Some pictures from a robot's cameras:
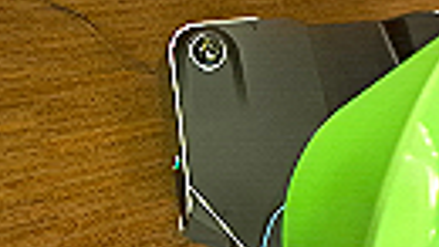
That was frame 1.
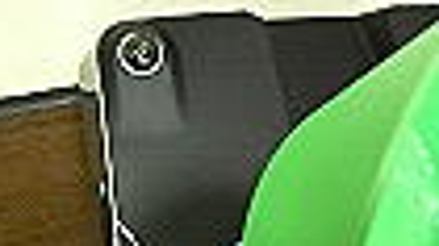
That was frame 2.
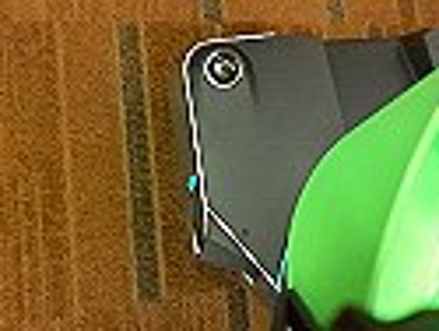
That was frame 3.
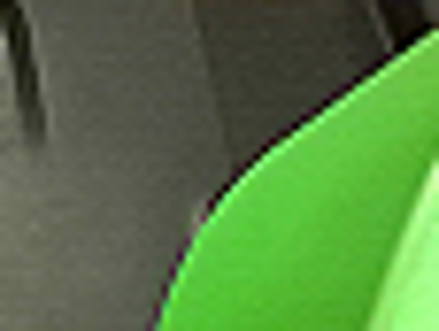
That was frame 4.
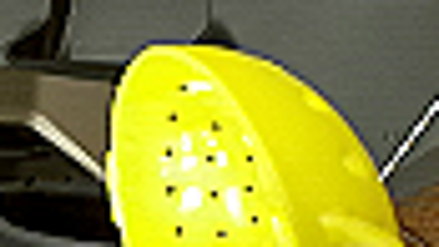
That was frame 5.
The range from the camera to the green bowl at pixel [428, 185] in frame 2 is 18.8 centimeters.
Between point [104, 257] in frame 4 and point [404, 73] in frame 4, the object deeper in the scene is point [104, 257] in frame 4.
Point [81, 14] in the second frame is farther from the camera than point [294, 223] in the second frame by 61.5 centimeters.
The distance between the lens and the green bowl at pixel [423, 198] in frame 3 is 16.1 centimeters.
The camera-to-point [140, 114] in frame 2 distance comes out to 44.2 centimeters.
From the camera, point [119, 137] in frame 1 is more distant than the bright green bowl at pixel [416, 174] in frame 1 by 55.1 centimeters.
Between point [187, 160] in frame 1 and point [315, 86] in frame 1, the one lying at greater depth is point [315, 86] in frame 1.
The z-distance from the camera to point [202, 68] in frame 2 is 48.2 centimeters.
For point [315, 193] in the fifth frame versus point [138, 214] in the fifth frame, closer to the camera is point [315, 193] in the fifth frame.
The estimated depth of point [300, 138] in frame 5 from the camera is 13.4 centimeters.
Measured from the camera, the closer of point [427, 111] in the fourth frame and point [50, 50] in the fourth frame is point [427, 111] in the fourth frame.
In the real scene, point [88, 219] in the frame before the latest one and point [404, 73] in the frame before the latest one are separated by 34.5 centimeters, point to point.
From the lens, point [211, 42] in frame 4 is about 60.5 centimeters away.
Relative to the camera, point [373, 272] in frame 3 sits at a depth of 9.1 centimeters.
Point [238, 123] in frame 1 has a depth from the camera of 44.8 centimeters.
